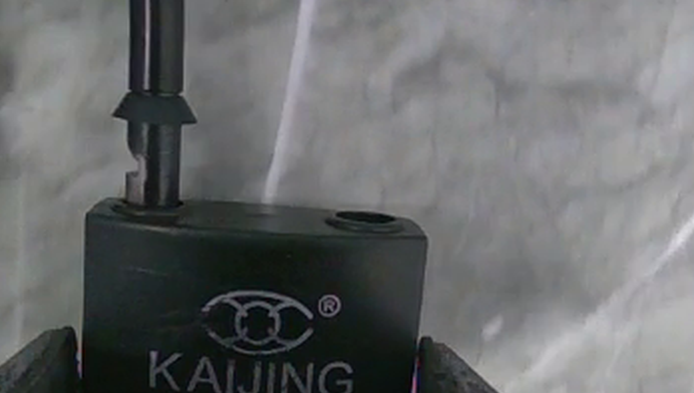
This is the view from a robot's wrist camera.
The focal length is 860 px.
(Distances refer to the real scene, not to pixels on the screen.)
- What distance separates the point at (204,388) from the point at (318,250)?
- It comes to 2.6cm.
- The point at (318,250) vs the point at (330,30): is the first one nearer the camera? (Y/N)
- Y
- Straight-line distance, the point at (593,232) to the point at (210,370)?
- Approximately 8.2cm.
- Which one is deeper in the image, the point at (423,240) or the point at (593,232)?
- Probably the point at (593,232).
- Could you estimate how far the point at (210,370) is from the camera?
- The camera is 12.5cm from the point at (210,370).
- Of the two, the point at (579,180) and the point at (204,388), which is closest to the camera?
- the point at (204,388)
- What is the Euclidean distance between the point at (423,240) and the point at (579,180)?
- Approximately 4.7cm.
